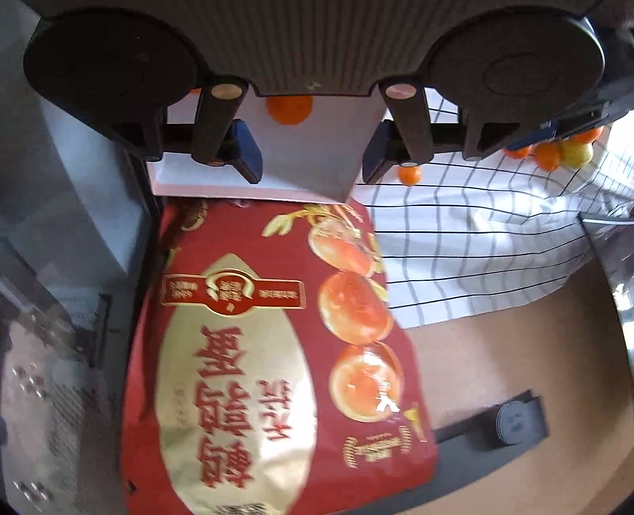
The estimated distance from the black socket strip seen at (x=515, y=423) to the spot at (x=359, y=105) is 0.412 m.
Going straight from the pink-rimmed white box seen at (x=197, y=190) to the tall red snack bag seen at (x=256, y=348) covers 0.155 m.
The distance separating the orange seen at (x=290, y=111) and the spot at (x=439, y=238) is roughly 0.273 m.
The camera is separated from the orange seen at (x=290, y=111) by 0.240 m.
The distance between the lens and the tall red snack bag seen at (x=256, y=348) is 0.211 m.
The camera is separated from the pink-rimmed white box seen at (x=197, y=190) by 0.263 m.
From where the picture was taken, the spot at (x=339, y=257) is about 0.283 m away.
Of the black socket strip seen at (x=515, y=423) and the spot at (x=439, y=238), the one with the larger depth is the spot at (x=439, y=238).
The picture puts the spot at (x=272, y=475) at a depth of 0.166 m.
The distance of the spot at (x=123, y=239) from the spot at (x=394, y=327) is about 0.281 m.
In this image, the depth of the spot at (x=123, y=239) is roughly 0.247 m.
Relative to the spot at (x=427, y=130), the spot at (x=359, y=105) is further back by 0.189 m.
